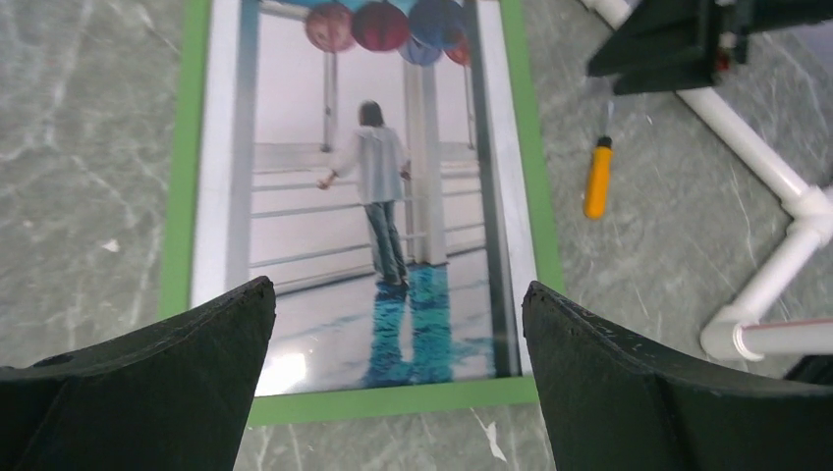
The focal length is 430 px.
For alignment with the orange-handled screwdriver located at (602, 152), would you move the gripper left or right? Right.
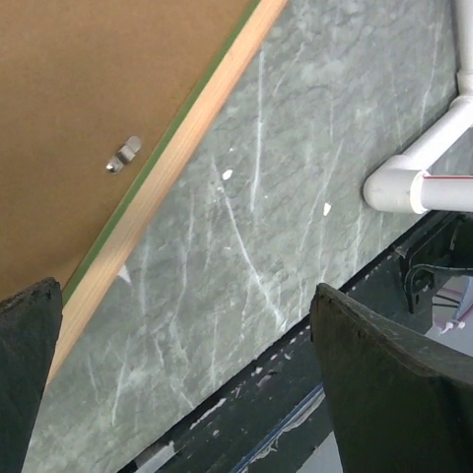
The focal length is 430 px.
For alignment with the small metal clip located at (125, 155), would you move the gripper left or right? Left.
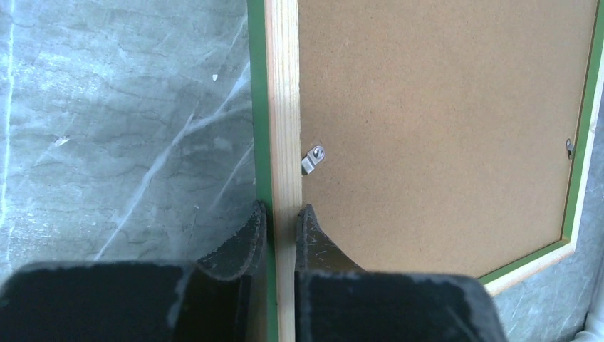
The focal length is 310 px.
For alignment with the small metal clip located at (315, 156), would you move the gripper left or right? Right.
